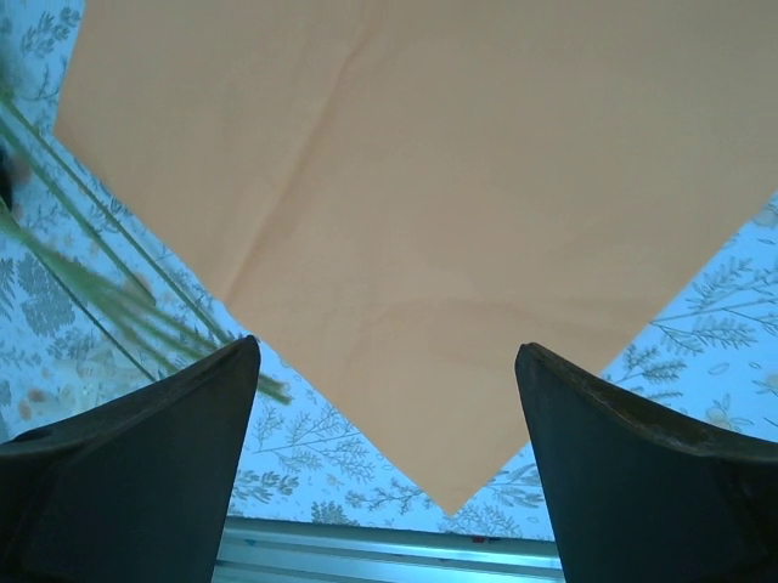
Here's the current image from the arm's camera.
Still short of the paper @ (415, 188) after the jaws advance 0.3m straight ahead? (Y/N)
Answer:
N
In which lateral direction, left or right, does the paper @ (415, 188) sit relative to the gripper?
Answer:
right
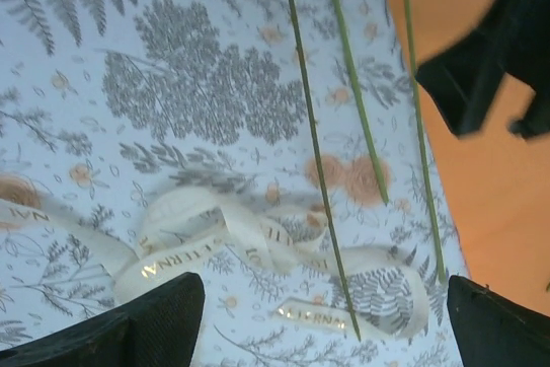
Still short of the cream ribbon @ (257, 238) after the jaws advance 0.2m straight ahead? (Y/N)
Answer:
N
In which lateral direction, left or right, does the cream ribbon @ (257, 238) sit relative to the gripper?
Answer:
left
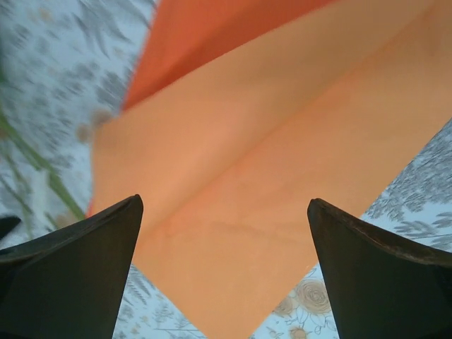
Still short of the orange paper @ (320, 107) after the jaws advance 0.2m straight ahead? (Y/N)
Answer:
N
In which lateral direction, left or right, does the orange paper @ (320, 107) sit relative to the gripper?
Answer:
right
